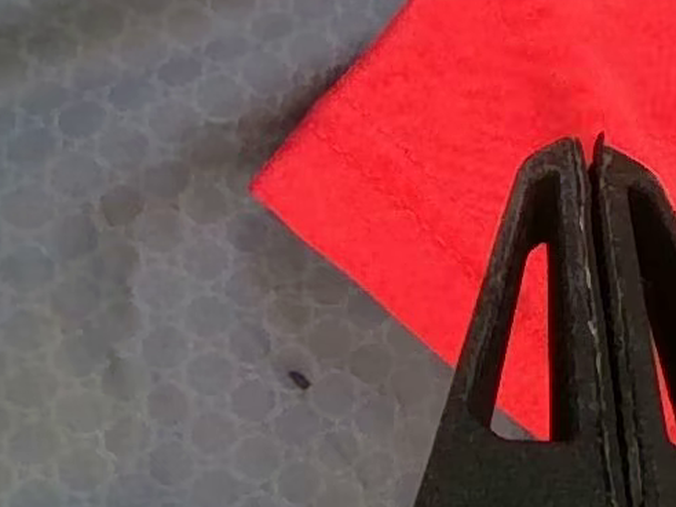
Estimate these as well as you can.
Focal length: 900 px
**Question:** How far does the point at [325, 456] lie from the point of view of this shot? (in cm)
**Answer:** 14.0

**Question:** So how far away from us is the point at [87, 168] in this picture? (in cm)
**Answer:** 13.5

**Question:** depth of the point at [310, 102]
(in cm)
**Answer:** 13.7

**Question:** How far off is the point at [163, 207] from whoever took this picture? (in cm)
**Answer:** 13.6

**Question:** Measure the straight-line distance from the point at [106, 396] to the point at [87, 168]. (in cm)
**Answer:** 3.3

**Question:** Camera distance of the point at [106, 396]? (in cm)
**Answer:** 13.8

